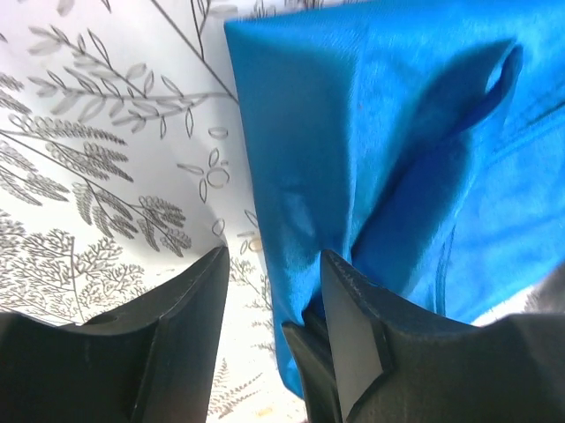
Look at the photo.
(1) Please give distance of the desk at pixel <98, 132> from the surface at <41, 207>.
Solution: 34mm.
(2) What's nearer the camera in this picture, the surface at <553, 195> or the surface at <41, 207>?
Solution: The surface at <41, 207>.
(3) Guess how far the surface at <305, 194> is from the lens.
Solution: 132mm.
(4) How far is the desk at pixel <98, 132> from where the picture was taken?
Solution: 102mm.
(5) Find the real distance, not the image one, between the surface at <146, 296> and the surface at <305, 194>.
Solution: 68mm.
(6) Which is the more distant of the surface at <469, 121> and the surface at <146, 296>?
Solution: The surface at <469, 121>.
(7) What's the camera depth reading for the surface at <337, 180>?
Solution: 128mm.
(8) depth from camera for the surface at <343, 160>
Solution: 122mm.
